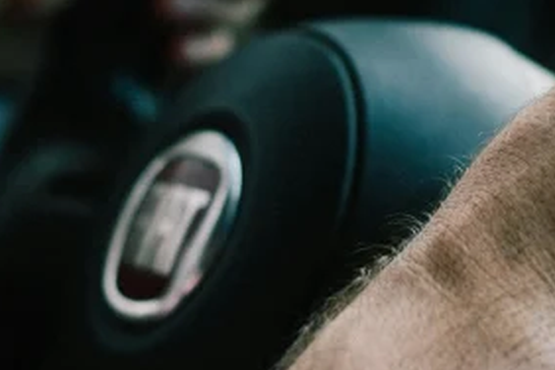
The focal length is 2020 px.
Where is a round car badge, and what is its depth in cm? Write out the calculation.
Pixel: (172, 227)
Edges: (123, 317), (221, 134)
Apparent span = √((221 - 123)² + (317 - 134)²) = 208 px
Actual span ≈ 6.2 cm
Distance = focal length × actual span / apparent span = 2020 × 6.2 / 208 = 60.2 cm
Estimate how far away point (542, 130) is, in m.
0.468
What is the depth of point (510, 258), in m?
0.459
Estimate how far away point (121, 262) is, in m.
0.613
